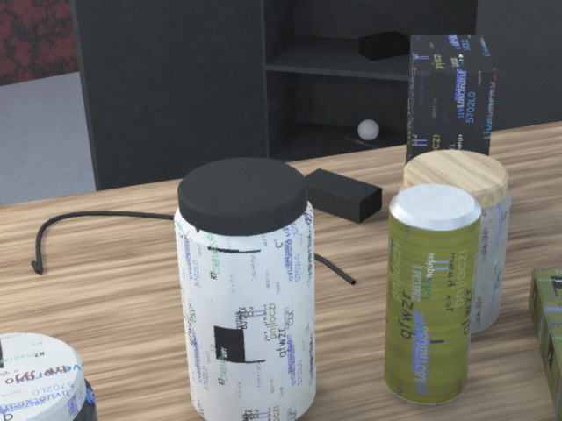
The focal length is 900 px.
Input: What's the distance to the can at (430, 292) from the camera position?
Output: 524 mm
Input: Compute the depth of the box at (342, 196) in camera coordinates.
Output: 778 mm
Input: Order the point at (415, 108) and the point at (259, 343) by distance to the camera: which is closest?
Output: the point at (259, 343)
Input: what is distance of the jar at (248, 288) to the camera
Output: 494 mm
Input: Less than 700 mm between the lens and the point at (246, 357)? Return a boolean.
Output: true
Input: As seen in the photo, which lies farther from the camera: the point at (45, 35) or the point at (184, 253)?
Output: the point at (45, 35)
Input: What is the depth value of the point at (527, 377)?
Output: 590 mm
